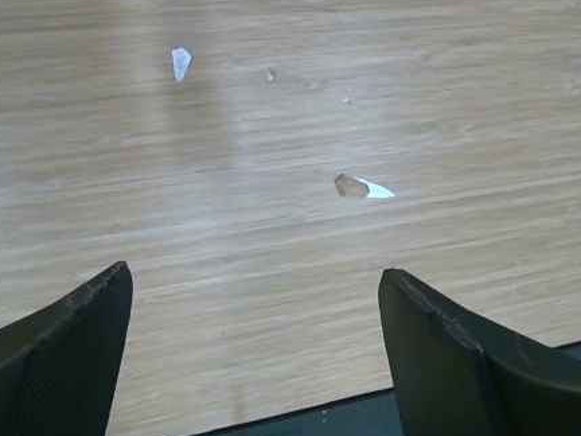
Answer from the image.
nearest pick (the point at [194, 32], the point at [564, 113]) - the point at [194, 32]
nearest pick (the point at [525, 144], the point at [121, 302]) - the point at [121, 302]
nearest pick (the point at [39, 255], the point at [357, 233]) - the point at [39, 255]
